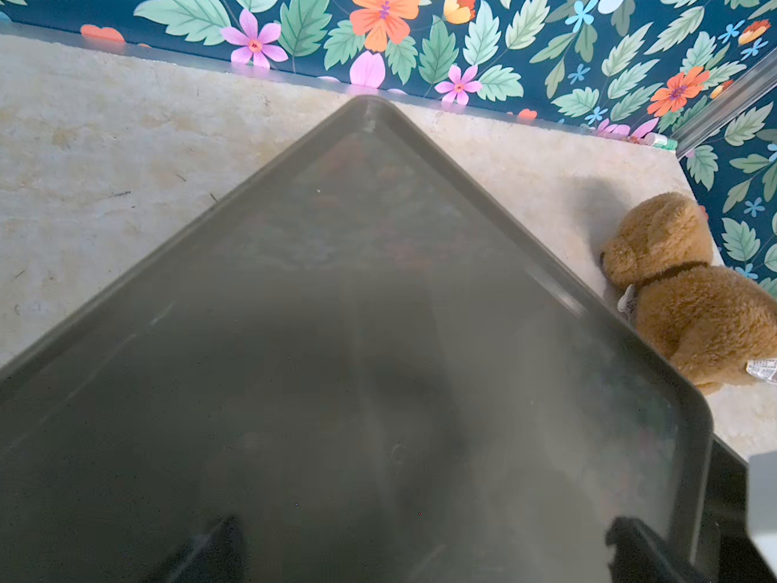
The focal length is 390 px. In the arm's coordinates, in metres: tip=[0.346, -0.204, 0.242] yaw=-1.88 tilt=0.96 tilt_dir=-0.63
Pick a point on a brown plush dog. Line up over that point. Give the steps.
Brown plush dog: at (714, 323)
Going straight down, the gripper lands at: (402, 533)
Gap right in the image: about 0.368 m
Gap up in the image: about 0.164 m
Image right, in the arm's axes = (cos(yaw), sin(yaw)) = (cos(-1.88), sin(-1.88)) = (-0.304, -0.953)
Image up, in the arm's axes = (-sin(yaw), cos(yaw)) = (0.953, -0.304)
Move = gap right * image right + gap up * image up = 0.368 * (-0.304, -0.953) + 0.164 * (0.953, -0.304) = (0.044, -0.401) m
New position = tip + move = (0.346, -0.204) + (0.044, -0.401) = (0.390, -0.605) m
Distance to move = sqrt(0.044^2 + (-0.401)^2) = 0.403 m
Lined up before the move (within 0.02 m)? 0.403 >= 0.02, so no
